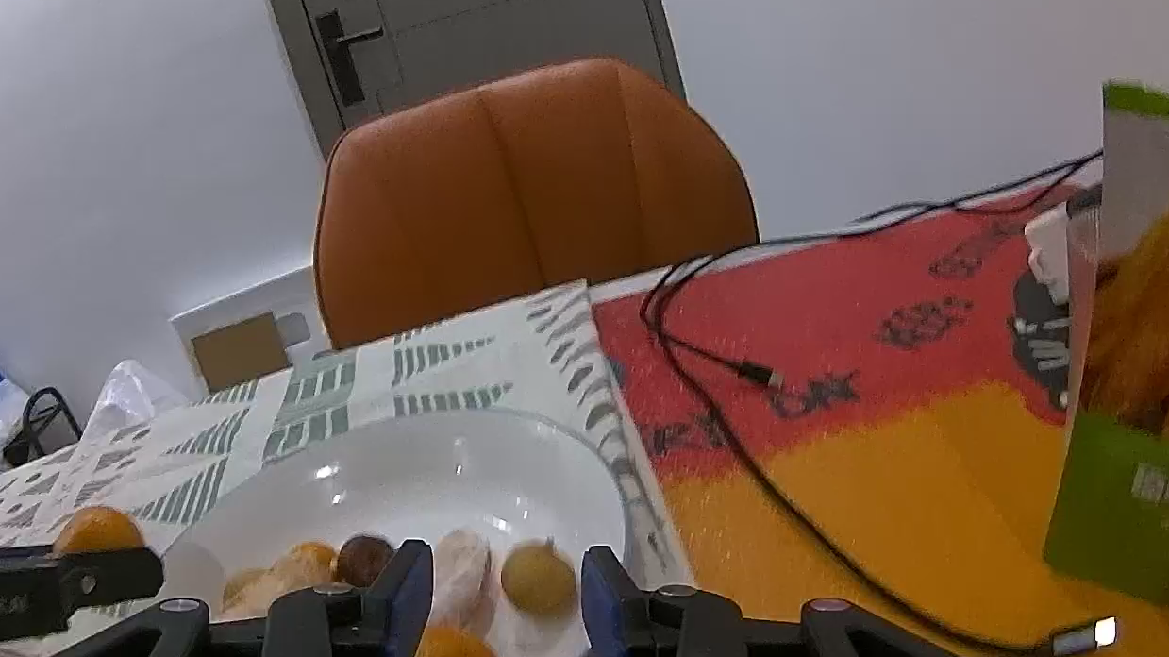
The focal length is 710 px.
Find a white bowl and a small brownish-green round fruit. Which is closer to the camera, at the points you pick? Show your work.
White bowl: pixel (507, 476), depth ~ 29.4 cm
Small brownish-green round fruit: pixel (538, 578), depth ~ 23.3 cm
Depths: 23.3 < 29.4
Answer: small brownish-green round fruit
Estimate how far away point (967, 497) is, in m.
0.237
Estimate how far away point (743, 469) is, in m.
0.299
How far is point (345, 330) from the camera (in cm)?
69.9
